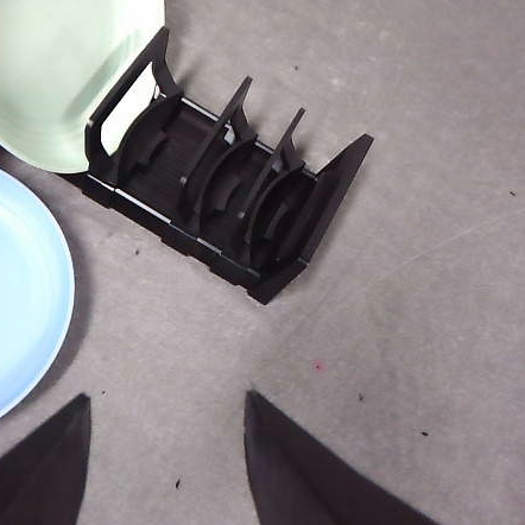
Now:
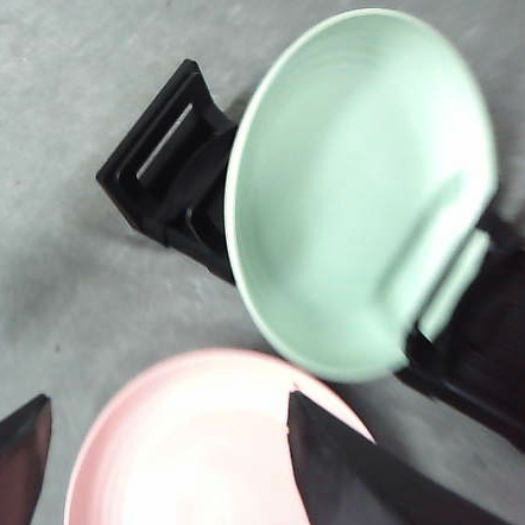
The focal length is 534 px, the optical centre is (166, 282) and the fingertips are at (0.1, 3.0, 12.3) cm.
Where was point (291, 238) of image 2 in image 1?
out of view
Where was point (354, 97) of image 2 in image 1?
out of view
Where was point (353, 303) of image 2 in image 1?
[48, 115]
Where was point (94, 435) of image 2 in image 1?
out of view
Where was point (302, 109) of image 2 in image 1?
out of view
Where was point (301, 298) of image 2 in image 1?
[1, 94]
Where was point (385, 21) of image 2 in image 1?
out of view
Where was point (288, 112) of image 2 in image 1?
out of view
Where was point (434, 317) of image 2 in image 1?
[111, 135]
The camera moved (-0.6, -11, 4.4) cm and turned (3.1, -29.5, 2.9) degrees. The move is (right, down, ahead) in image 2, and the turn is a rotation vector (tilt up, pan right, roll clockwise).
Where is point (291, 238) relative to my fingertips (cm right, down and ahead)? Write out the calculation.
Match in image 1: out of view, so can't triangulate
Estimated depth ≈ 30.7 cm
Right of the camera = (x − centre x) × depth ÷ focal length = (291 − 166) × 30.7 ÷ 534 = 7.2 cm
Down from the camera = (y − centre y) × depth ÷ focal length = (238 − 282) × 30.7 ÷ 534 = -2.5 cm
Offset = (right, down, depth) − fingertips = (7.2, -2.5, 30.7) − (0.1, 3.0, 12.3) = (7.1, -5.5, 18.4) cm
If I closed now, would that point be between the fingertips? no
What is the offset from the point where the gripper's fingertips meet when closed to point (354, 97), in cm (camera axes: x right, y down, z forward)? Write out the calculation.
Match in image 1: out of view, so can't triangulate
Estimated depth ≈ 31.5 cm
Right of the camera = (x − centre x) × depth ÷ focal length = (354 − 166) × 31.5 ÷ 534 = 11.1 cm
Down from the camera = (y − centre y) × depth ÷ focal length = (97 − 282) × 31.5 ÷ 534 = -10.9 cm
Offset = (right, down, depth) − fingertips = (11.1, -10.9, 31.5) − (0.1, 3.0, 12.3) = (11.0, -13.9, 19.2) cm
If I closed now, would that point be between the fingertips? no
